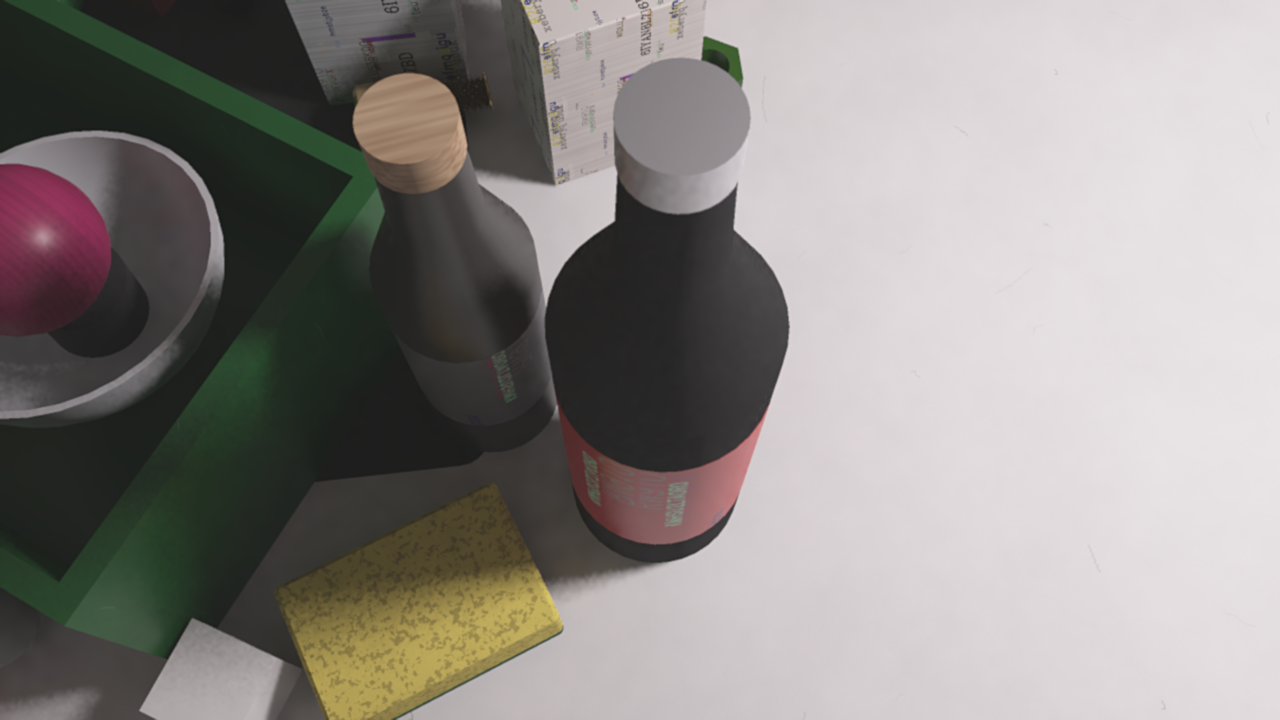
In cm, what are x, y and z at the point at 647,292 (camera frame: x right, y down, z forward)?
(0.2, -1.8, 30.6)

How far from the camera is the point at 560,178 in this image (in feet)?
1.915

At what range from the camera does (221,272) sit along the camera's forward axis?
46.8 cm

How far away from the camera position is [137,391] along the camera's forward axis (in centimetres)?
44.8

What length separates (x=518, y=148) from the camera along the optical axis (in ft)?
1.959

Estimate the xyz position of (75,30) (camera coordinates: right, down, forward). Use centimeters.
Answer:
(-23.0, -13.4, 47.4)

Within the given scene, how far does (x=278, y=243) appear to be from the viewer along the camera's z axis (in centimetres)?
57.0

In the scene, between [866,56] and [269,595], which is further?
[866,56]

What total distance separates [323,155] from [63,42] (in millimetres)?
134

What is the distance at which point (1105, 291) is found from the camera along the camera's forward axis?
570 millimetres

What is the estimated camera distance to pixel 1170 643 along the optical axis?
20.05 inches

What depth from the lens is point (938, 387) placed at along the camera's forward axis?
1.809 ft

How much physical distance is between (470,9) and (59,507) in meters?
0.324

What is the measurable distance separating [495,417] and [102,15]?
0.334 m

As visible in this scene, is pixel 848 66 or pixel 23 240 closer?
pixel 23 240

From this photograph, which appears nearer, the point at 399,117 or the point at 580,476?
the point at 399,117

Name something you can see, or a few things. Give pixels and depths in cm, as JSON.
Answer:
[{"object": "bottle", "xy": [454, 270], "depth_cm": 38.3}]

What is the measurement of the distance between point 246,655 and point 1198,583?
1.345ft
